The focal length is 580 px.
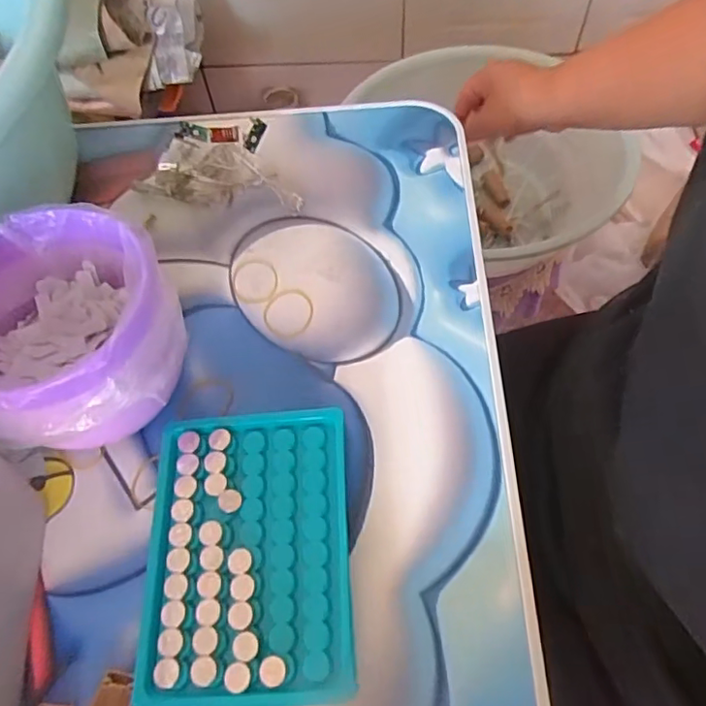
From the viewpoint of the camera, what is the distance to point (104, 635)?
273 mm

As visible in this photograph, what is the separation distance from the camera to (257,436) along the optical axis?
0.30 meters

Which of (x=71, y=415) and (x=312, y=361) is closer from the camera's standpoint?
(x=71, y=415)

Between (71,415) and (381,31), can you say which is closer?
(71,415)

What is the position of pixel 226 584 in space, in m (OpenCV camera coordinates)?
(-0.058, 0.106, 0.264)

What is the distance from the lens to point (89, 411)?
260 mm

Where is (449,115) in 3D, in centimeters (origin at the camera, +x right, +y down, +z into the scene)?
(7.2, -17.6, 42.7)

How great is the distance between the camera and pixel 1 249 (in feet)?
0.96

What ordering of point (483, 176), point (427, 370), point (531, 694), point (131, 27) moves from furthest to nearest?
point (131, 27) → point (483, 176) → point (427, 370) → point (531, 694)

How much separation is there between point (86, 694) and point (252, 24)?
3.507 feet

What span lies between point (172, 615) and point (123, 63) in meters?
0.88

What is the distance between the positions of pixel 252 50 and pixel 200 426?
981 mm

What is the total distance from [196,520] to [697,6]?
0.46 metres

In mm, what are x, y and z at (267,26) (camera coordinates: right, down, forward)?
(-154, -585, 1034)

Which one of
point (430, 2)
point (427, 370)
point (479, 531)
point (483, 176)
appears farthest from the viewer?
point (430, 2)

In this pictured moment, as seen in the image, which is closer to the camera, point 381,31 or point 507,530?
point 507,530

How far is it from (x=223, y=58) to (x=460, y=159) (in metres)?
0.85

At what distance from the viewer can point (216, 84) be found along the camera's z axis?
1130 mm

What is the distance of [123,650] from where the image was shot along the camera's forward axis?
0.881 ft

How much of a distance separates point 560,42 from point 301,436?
3.401 feet

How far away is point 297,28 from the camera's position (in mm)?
1040

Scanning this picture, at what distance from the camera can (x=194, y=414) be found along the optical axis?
33.2 cm

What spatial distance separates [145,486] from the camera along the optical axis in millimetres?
309
